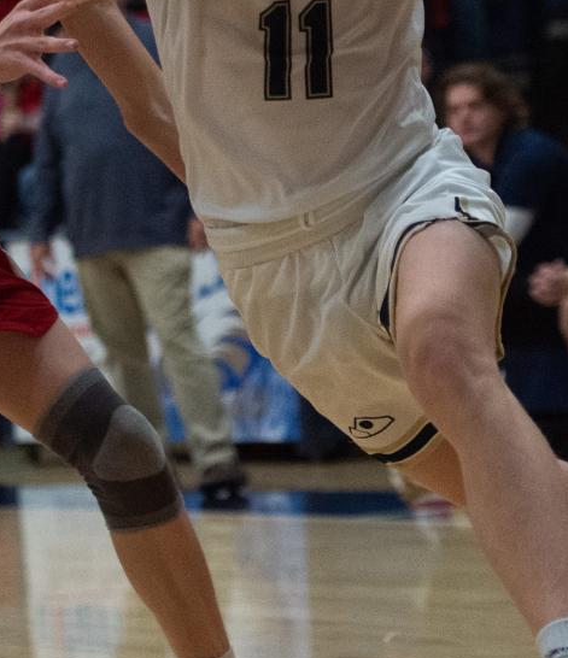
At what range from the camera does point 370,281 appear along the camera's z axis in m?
3.09

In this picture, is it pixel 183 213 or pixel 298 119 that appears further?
pixel 183 213

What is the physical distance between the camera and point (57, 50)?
9.91 feet

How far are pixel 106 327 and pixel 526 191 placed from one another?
5.66 ft

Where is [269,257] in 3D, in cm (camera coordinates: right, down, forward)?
(-2, -11, 322)

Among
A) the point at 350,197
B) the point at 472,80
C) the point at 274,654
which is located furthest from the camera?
the point at 472,80

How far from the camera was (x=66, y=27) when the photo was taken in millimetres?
3584

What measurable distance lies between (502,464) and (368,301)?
0.39 meters

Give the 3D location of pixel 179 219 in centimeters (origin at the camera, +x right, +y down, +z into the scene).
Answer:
(-40, -42, 817)

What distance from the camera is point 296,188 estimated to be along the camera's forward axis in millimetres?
3177

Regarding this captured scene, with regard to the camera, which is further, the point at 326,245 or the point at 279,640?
the point at 279,640

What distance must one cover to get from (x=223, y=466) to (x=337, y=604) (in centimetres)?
262

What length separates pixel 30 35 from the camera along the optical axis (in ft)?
9.75

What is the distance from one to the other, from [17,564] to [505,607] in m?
1.99

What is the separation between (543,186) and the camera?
8.16m

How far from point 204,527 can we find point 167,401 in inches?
108

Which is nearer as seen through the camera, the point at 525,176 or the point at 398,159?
the point at 398,159

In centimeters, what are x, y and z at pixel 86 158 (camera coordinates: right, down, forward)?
(-78, -67, 828)

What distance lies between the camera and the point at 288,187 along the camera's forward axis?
125 inches

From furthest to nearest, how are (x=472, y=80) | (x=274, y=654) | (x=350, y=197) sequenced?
1. (x=472, y=80)
2. (x=274, y=654)
3. (x=350, y=197)

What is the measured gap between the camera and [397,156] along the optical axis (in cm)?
317

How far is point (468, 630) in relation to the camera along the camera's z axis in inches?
197

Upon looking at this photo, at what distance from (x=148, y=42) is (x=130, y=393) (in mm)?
1387
